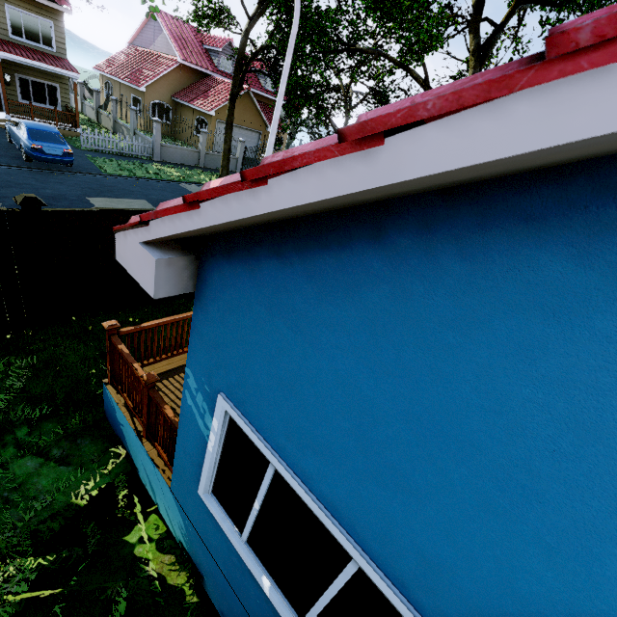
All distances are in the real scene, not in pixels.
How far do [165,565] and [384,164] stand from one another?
504cm

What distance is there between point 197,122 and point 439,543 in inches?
1317

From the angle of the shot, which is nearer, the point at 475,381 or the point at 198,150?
the point at 475,381

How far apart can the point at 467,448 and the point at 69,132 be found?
25.8 m

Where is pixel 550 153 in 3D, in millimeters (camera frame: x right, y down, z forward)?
(560, -357, 712)

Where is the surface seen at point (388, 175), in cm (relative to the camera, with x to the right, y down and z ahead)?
(23, -38, 88)

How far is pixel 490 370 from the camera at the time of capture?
1092 millimetres

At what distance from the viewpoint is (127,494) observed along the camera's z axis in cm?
436

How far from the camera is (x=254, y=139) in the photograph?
99.5 ft

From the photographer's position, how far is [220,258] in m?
2.00

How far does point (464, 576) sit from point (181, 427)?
2536mm

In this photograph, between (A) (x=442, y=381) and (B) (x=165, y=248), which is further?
(B) (x=165, y=248)

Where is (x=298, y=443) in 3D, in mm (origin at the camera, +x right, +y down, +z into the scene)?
(-62, 828, 1885)

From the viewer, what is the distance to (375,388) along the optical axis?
1.43 meters

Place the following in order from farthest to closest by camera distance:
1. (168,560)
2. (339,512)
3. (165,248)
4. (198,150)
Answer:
(198,150)
(168,560)
(165,248)
(339,512)

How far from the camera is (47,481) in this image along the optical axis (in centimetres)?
396

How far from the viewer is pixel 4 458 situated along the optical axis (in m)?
4.05

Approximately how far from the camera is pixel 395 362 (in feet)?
4.36

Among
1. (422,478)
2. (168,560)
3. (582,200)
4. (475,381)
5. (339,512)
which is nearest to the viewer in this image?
(582,200)

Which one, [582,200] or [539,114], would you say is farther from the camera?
[582,200]

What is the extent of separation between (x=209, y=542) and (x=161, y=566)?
50.0 inches

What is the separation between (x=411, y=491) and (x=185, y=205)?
176 cm

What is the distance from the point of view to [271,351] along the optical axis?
1.86 meters
